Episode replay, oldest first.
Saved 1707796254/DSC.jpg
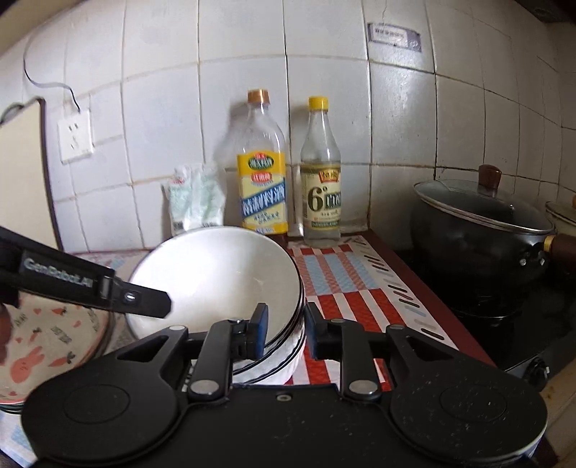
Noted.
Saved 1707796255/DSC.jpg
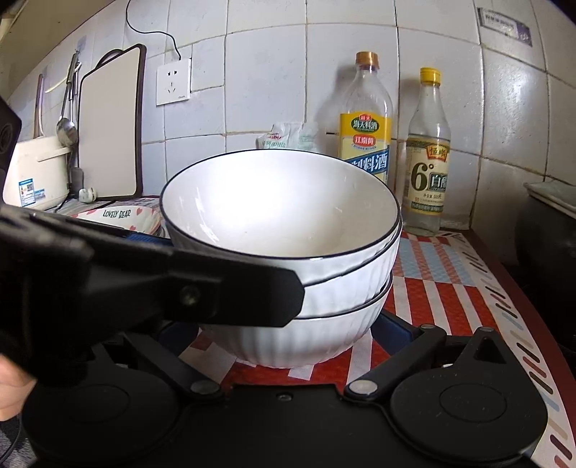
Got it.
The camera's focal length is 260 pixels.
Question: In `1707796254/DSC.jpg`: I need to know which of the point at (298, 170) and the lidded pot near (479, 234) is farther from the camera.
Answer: The point at (298, 170).

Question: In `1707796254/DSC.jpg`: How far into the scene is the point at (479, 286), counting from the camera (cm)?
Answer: 29.1 cm.

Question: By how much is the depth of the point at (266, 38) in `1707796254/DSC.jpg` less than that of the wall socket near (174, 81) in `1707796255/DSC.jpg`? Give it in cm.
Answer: 7.5 cm.

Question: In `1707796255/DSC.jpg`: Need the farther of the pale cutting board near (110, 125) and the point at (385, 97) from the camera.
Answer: The pale cutting board near (110, 125).

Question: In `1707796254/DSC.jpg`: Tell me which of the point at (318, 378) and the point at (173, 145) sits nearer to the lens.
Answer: The point at (318, 378).

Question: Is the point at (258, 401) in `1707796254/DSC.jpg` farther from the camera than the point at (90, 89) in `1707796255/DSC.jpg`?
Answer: No.

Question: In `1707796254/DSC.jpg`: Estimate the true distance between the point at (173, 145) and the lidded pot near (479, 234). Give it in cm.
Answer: 49.6 cm.

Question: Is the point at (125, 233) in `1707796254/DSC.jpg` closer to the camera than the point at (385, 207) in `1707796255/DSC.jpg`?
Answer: No.

